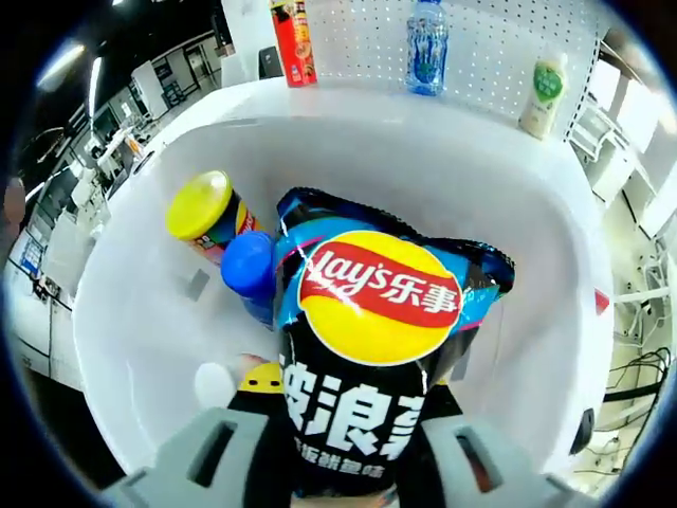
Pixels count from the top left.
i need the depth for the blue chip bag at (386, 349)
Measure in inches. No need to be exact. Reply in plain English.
Maybe 2 inches.
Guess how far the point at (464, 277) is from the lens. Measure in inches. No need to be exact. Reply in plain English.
3 inches from the camera.
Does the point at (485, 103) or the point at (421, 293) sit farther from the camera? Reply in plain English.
The point at (485, 103) lies farther out.
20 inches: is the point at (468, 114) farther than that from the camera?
No
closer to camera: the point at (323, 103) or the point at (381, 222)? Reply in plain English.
the point at (381, 222)
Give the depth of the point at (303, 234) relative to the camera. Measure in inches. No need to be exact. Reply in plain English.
Approximately 3 inches.
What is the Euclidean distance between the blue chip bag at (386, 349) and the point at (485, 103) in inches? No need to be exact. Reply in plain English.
Estimated: 19 inches.
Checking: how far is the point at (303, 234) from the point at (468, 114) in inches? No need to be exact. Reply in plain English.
Best guess: 14 inches.
